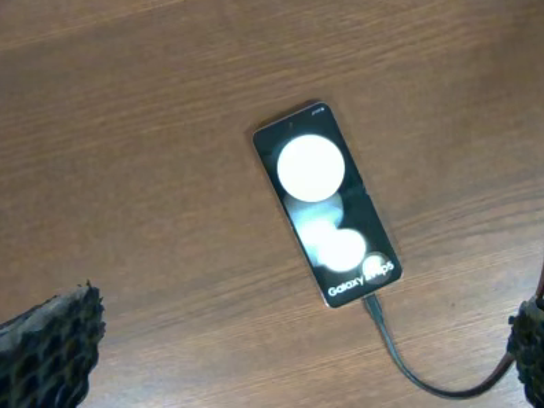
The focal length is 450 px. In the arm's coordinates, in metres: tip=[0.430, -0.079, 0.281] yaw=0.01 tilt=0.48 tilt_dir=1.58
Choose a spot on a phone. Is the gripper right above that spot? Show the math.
Phone: at (327, 204)
Where the gripper would land: (314, 210)
Gap right in the image ≈ 0.011 m
Gap up in the image ≈ 0.006 m
Image right, in the arm's axes = (cos(yaw), sin(yaw)) = (cos(0.01), sin(0.01)) = (1.000, 0.010)
Image up, in the arm's axes = (-sin(yaw), cos(yaw)) = (-0.010, 1.000)
Move = gap right × image right + gap up × image up = 0.011 × (1.000, 0.010) + 0.006 × (-0.010, 1.000) = (0.011, 0.006) m
Target = tip + move = (0.430, -0.079) + (0.011, 0.006) = (0.441, -0.073) m
Length of the move = √(0.011² + 0.006²) = 0.013 m
Lined up (within 0.02 m)? 0.013 < 0.02, so yes
